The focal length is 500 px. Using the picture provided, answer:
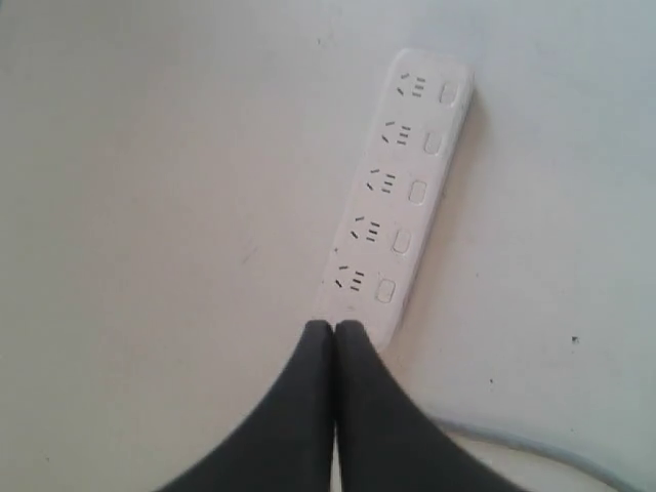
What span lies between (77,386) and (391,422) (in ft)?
1.65

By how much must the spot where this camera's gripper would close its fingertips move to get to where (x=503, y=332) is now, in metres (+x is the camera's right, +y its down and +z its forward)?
(0.138, 0.054, 0.278)

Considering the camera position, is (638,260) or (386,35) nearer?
(638,260)

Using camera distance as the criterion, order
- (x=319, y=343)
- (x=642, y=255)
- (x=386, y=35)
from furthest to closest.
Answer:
(x=386, y=35) > (x=642, y=255) > (x=319, y=343)

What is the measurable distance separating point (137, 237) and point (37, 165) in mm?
153

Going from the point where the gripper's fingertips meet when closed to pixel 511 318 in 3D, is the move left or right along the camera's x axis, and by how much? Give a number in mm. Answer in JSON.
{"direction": "right", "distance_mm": 144}

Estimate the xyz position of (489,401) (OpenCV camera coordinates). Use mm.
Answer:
(126, 138, 393)

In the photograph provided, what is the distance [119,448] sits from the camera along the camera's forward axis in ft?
1.54

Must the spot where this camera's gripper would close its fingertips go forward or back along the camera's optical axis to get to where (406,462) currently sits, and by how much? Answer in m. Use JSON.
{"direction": "back", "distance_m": 0.055}

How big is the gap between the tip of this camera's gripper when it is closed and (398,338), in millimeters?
313

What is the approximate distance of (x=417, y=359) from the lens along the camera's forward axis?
413 mm

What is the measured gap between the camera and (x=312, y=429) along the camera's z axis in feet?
0.24

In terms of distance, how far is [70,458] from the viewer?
48.0 centimetres

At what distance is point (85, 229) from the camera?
520 millimetres

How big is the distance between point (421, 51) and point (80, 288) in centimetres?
39.7

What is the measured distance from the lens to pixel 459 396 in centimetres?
40.0

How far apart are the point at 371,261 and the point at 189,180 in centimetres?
20.6

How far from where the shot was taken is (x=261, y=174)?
1.566ft

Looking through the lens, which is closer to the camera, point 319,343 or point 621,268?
point 319,343

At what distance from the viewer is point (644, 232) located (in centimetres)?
38.3

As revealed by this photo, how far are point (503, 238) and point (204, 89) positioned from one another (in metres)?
0.32

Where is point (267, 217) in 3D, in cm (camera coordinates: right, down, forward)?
(-5.5, -0.5, 46.9)

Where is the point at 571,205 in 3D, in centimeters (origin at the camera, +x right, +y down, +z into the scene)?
(19.3, -1.4, 40.0)

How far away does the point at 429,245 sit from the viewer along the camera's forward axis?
16.74 inches

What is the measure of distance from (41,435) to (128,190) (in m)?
0.25

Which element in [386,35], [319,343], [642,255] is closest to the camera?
[319,343]

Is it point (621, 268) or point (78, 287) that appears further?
point (78, 287)
